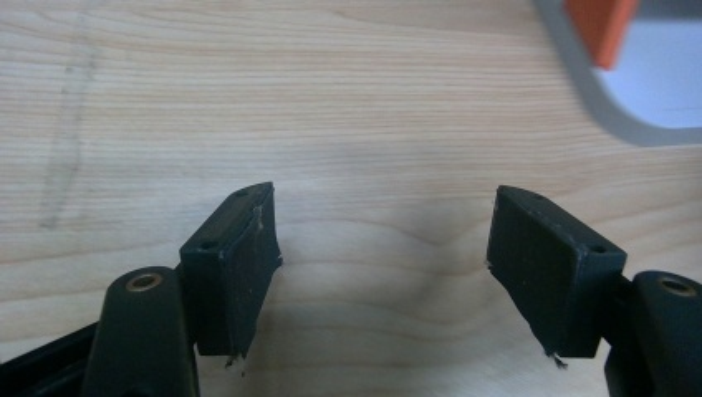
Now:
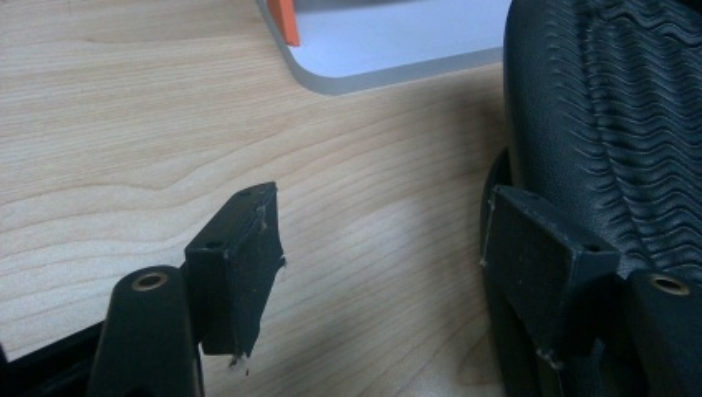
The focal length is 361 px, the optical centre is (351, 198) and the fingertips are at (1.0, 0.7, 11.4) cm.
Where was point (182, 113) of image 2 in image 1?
[455, 135]
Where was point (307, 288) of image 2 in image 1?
out of view
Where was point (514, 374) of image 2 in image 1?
out of view
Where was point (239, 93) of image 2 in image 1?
[519, 120]
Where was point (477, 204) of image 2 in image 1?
out of view
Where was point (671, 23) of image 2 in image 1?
out of view
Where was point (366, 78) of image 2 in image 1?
[691, 132]
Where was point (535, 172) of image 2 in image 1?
out of view
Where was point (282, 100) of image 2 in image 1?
[574, 141]
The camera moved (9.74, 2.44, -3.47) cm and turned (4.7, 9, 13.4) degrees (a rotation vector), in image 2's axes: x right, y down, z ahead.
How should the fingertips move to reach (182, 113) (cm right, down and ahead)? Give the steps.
Same point in image 1: (455, 135)
Lens distortion: small
Without the rotation = (455, 135) rotated by (-4.7, -9, -13.4) degrees = (382, 151)
Shift in x = 382 − 182 = 200 px
Pixels from centre = 382 − 351 = 31 px
Depth = (focal length × move right − pixels from centre × move ahead) / shift = (361 × 9.74 − 31 × (-3.47)) / 200 = (3516.14 − (-107.57)) / 200 = 3623.71 / 200 = 18.1 cm
Right of the camera = (x − centre x) × depth / focal length = (182 − 351) × 18.1 / 361 = -8.5 cm
Down from the camera = (y − centre y) × depth / focal length = (113 − 198) × 18.1 / 361 = -4.3 cm
From the fingertips = (right, down, depth) − fingertips = (-8.5, -4.3, 18.1) − (1.0, 0.7, 11.4) = (-9.5, -5.0, 6.7) cm
If I closed now, would that point be between the fingertips? no
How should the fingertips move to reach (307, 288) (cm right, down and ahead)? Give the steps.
Same point in image 1: out of view, so can't triangulate
Depth by eye ≈ 14.2 cm
Right of the camera = (x − centre x) × depth / focal length = (307 − 351) × 14.2 / 361 = -1.7 cm
Down from the camera = (y − centre y) × depth / focal length = (288 − 198) × 14.2 / 361 = 3.5 cm
From the fingertips = (right, down, depth) − fingertips = (-1.7, 3.5, 14.2) − (1.0, 0.7, 11.4) = (-2.7, 2.8, 2.8) cm
If I closed now, would that point be between the fingertips? no
